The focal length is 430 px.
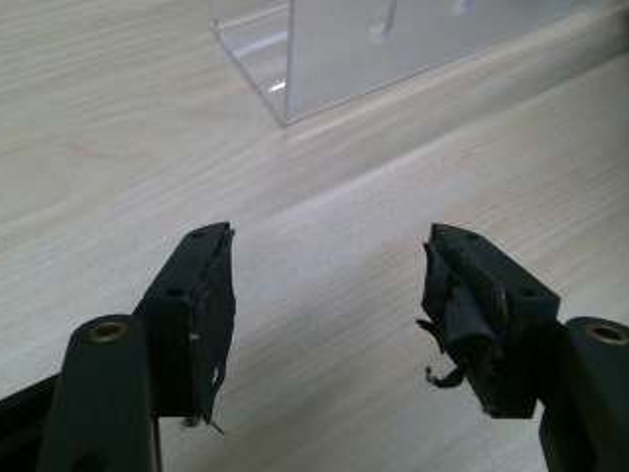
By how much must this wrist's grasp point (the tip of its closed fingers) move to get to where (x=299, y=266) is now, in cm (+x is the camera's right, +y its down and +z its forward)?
(-0.9, 0.3, 3.2)

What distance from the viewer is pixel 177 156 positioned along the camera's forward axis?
0.535 feet

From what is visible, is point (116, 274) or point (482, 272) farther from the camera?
point (116, 274)

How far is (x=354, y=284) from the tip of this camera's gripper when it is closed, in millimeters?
34

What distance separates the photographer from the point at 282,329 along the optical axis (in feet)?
0.444

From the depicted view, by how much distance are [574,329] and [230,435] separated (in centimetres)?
9.2

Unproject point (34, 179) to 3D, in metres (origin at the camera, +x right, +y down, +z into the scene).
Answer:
(-0.103, -0.021, 0.152)

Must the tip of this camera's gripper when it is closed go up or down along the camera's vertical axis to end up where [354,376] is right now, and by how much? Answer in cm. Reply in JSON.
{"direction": "down", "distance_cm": 3.5}

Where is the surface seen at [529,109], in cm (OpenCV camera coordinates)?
(9.5, -5.6, 19.3)

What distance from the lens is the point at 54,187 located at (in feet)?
0.496

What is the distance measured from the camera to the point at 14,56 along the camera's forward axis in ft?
0.590

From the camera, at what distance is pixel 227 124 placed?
0.173 m

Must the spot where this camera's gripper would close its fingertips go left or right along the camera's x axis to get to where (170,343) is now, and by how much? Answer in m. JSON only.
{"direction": "left", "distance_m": 0.029}

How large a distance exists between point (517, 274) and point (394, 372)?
0.065 metres

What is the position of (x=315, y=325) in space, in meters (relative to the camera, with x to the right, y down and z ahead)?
(0.000, 0.029, 0.137)

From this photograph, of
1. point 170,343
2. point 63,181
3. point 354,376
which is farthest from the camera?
point 63,181

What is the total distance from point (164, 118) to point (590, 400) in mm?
165

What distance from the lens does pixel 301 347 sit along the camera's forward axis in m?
0.134

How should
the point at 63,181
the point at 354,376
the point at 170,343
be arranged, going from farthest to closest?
the point at 63,181 → the point at 354,376 → the point at 170,343

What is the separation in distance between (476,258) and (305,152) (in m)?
0.099

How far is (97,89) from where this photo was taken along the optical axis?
6.89 inches

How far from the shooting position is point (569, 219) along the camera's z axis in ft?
0.548

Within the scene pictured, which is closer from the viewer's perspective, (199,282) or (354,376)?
(199,282)

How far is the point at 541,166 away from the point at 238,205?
0.124m

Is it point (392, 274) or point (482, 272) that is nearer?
point (482, 272)

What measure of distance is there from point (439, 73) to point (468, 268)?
0.464 feet

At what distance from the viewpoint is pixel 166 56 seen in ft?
0.618
